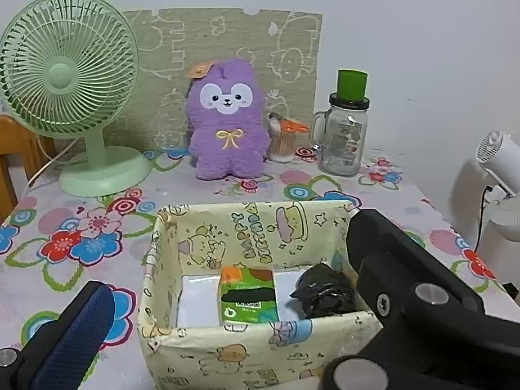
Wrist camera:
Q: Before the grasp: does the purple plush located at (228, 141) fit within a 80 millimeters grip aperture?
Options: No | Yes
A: No
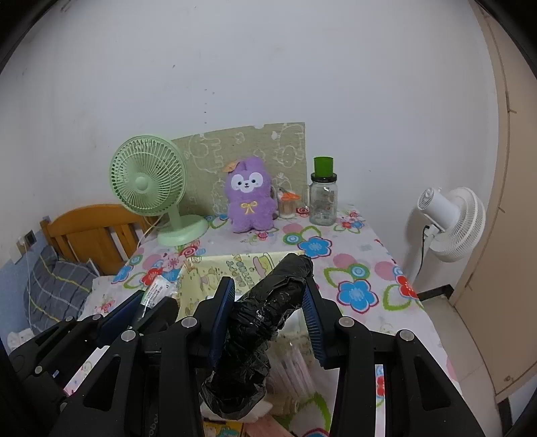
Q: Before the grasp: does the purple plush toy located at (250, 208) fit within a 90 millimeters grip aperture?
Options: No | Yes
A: No
